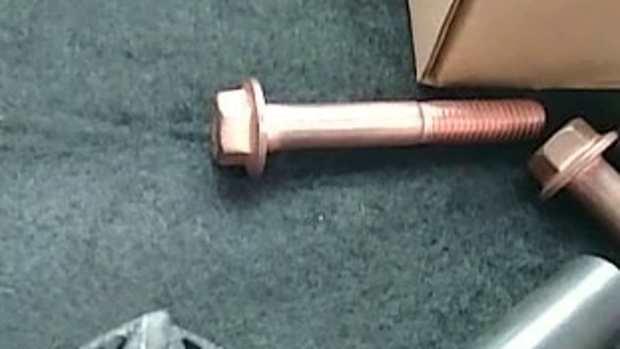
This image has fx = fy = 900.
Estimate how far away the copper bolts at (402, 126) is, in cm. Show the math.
Real size ≈ 7.2 cm
Edges: (212, 126), (543, 126)
Apparent size = 543 − 212 = 331 px
Depth = focal length × real size / apparent size = 900 × 7.2 / 331 = 19.6 cm
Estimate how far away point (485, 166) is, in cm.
19.6
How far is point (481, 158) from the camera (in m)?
0.197
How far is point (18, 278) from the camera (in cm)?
17.6
